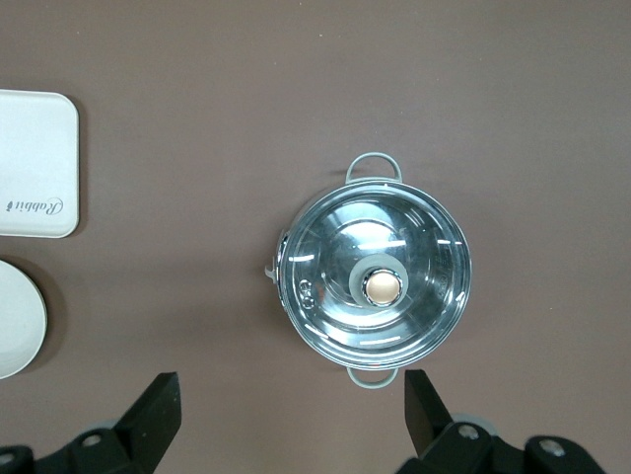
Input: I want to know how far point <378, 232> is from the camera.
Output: 57.4 centimeters
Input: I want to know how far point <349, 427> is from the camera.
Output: 63.3 centimeters
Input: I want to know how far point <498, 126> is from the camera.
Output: 59.0 centimeters
